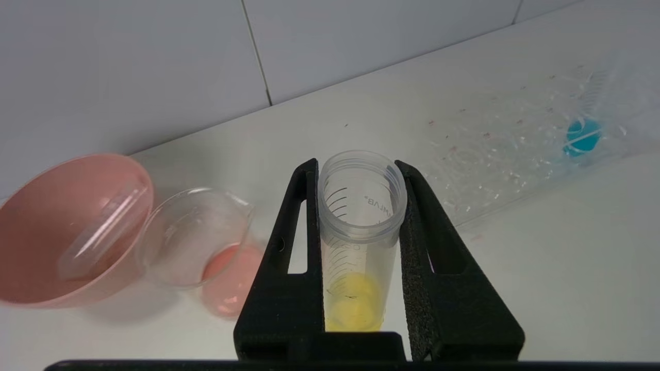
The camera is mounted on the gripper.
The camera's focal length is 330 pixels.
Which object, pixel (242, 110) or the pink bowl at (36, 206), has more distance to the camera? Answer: pixel (242, 110)
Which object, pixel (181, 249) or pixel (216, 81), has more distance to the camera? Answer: pixel (216, 81)
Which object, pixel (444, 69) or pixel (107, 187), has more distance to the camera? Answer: pixel (444, 69)
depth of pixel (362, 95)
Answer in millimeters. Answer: 455 mm
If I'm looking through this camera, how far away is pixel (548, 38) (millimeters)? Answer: 488 mm
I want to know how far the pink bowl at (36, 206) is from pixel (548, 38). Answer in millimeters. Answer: 679 mm
